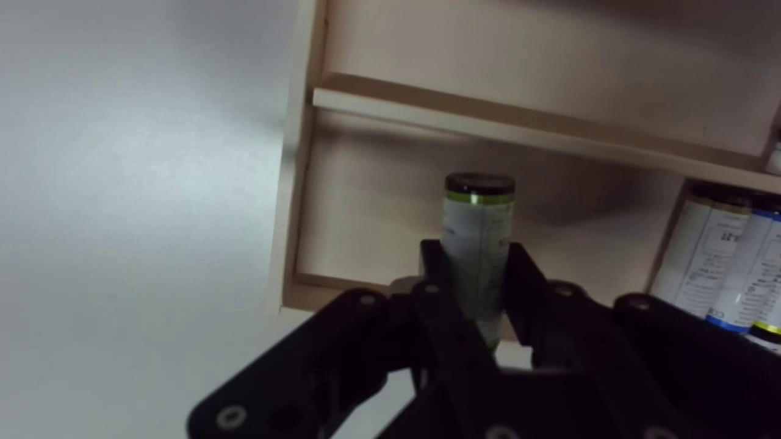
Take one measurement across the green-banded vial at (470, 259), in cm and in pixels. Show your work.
Real size: about 2.0 cm
Edge pixels: (449, 258), (506, 263)
Size in pixels = sqrt((506 - 449)^2 + (263 - 258)^2) = 57 px
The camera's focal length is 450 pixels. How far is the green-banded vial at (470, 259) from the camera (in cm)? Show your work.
Distance from the camera = focal length * real size / size in pixels = 450 * 2.0 / 57 = 15.8 cm
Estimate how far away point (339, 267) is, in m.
0.216
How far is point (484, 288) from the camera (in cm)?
15.6
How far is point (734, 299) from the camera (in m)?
0.198
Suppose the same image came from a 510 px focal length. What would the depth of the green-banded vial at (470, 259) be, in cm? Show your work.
Distance from the camera = focal length * real size / size in pixels = 510 * 2.0 / 57 = 17.9 cm
